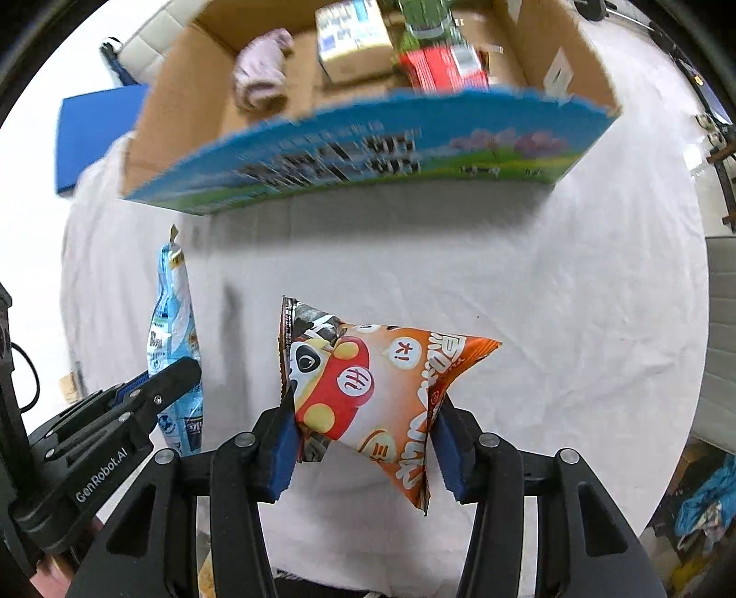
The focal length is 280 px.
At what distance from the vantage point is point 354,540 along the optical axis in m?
0.168

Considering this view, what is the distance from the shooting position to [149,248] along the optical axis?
22.9 centimetres

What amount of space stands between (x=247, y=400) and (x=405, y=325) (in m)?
0.136

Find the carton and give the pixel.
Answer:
[368,142]

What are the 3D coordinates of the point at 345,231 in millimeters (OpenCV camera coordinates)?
(-17, -50, 179)

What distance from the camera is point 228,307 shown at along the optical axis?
203 mm

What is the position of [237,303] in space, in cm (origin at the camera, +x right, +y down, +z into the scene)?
(-10.3, -0.3, 20.1)

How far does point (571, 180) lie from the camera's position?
0.457 feet

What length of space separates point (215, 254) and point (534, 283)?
0.234 metres

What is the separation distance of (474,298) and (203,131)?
10.78 inches

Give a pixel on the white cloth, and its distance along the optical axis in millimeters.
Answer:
(528,294), 152 millimeters

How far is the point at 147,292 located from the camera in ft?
0.749

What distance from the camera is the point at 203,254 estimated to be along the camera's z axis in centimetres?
20.9

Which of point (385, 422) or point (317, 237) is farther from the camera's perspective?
point (317, 237)

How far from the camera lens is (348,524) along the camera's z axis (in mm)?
170

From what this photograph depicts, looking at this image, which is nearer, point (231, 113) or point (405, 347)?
point (405, 347)

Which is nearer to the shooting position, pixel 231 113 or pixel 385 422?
pixel 385 422

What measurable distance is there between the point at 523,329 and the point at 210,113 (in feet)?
1.062

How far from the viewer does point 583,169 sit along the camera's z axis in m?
0.135
